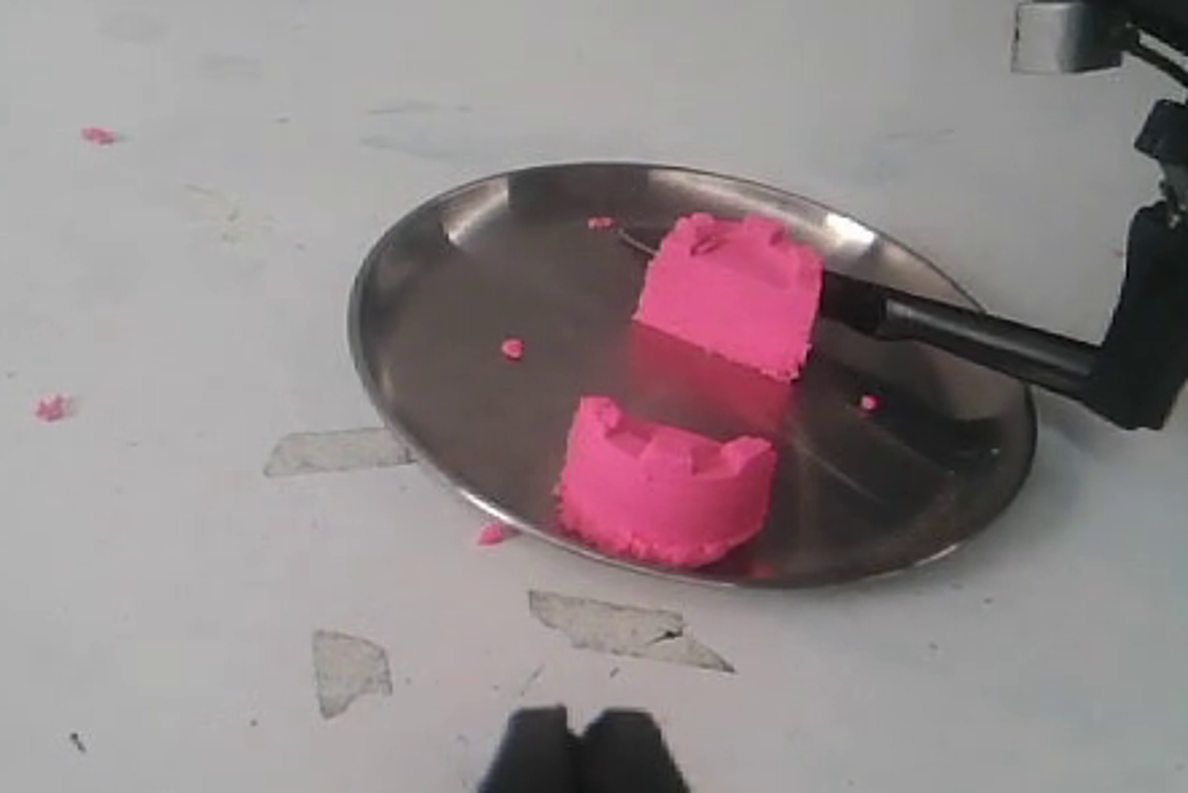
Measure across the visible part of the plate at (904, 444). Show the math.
Physical size ≈ 25.5 cm
Edges: (353, 291), (1031, 460)
Size in pixels = √((1031 - 353)² + (460 - 291)²) = 699 px
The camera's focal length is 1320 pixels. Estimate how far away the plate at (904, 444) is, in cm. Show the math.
Depth = focal length · physical size / size in pixels = 1320 · 25.5 / 699 = 48.2 cm
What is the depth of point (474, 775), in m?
0.359
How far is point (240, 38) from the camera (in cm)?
67.3
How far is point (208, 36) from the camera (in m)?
0.667
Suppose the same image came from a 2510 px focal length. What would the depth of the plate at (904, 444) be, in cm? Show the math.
Depth = focal length · physical size / size in pixels = 2510 · 25.5 / 699 = 91.6 cm
